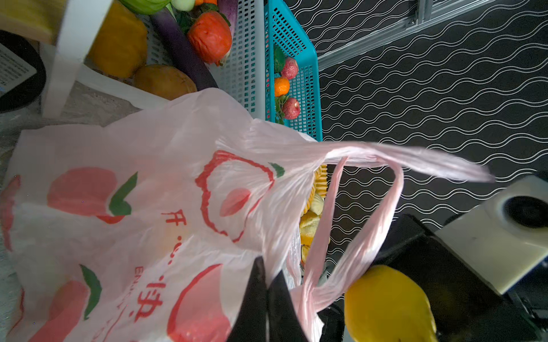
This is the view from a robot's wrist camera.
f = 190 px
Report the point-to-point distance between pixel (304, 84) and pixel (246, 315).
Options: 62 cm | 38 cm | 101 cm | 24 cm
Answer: 62 cm
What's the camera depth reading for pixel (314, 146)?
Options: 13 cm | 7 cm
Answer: 13 cm
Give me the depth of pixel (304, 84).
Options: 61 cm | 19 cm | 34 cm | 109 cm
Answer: 61 cm
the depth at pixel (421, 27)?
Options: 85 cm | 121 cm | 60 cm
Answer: 60 cm
